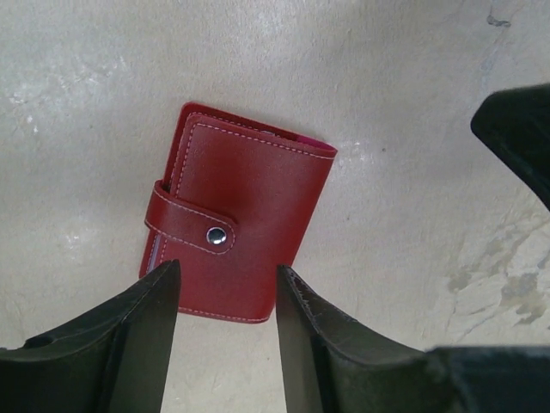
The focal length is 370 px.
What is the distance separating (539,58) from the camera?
0.192m

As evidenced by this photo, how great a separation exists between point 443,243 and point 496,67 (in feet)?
0.326

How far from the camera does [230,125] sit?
0.532 ft

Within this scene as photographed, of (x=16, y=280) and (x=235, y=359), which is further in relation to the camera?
(x=235, y=359)

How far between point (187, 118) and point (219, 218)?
48 mm

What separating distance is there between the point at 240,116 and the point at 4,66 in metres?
0.106

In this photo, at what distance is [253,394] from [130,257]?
13.7cm

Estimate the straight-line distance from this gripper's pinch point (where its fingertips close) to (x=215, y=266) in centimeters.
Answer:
4.2

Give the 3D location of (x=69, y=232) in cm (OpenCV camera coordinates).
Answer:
(-10.9, 1.4, 18.7)

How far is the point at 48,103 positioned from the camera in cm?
16.1

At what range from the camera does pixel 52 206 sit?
0.180 m

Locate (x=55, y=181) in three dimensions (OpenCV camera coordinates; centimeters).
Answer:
(-11.0, -1.2, 17.5)

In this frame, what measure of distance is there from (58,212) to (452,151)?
21.1 centimetres

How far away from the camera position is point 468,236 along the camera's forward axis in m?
0.231

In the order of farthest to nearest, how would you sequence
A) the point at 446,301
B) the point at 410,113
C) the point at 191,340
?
the point at 446,301
the point at 191,340
the point at 410,113

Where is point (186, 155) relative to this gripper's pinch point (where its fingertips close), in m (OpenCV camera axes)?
(-0.021, -0.049, 0.017)

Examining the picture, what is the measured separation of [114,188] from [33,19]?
0.264 ft

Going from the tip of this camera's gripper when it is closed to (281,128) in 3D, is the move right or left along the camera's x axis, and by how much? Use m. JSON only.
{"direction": "right", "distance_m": 0.022}

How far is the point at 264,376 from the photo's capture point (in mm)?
254

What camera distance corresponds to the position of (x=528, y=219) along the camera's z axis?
233 millimetres

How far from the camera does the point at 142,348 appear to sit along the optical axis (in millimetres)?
86

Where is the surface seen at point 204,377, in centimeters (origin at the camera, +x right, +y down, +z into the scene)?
(-4.8, 11.5, 24.5)

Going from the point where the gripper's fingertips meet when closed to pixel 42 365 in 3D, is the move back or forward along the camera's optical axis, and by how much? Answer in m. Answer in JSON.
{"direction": "back", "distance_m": 0.104}

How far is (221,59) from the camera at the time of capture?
16.7 centimetres

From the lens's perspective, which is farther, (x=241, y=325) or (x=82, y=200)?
(x=241, y=325)

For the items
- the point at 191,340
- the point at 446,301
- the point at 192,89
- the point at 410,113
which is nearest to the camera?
the point at 192,89

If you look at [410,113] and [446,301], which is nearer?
[410,113]
